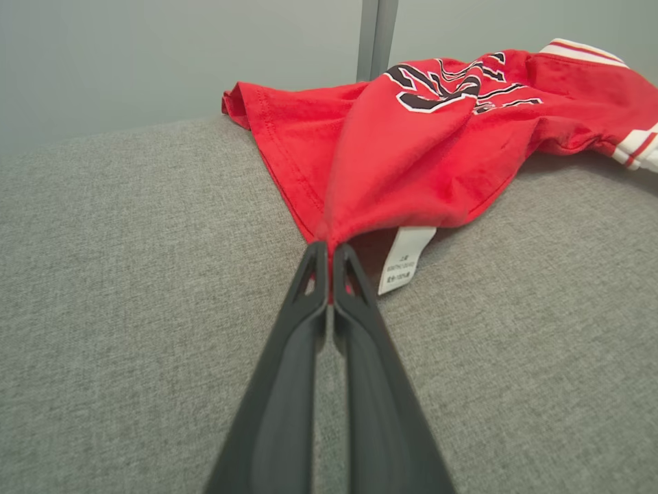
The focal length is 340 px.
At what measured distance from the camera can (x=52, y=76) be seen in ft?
1.269

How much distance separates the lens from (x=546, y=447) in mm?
119

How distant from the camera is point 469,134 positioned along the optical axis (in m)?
0.218

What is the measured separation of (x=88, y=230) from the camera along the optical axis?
17.5 cm

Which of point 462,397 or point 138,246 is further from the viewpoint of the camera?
point 138,246

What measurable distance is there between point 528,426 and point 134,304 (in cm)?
16.6

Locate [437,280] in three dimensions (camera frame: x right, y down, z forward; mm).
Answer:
(51, 16, 160)

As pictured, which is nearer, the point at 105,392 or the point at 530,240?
the point at 105,392

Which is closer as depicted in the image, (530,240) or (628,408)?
(628,408)

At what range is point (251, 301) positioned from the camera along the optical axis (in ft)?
0.491

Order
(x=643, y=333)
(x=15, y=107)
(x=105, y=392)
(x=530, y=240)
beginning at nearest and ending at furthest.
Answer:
(x=105, y=392) → (x=643, y=333) → (x=530, y=240) → (x=15, y=107)

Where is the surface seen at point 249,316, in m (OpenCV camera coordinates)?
(-0.035, 0.030, 0.145)

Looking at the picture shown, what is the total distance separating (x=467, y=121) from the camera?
0.720ft

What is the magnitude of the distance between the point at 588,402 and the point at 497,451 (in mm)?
43

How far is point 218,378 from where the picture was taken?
128 mm

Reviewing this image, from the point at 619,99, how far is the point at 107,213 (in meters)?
0.363

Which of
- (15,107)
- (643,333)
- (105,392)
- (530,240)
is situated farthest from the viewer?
(15,107)

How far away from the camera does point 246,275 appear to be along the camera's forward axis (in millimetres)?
158

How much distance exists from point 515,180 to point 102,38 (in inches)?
18.76

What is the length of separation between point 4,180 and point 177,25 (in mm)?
308

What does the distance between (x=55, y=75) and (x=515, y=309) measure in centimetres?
54.1

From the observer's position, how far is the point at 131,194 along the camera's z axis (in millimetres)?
195

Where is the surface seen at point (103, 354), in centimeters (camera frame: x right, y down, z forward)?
(-9.1, 4.4, 13.2)
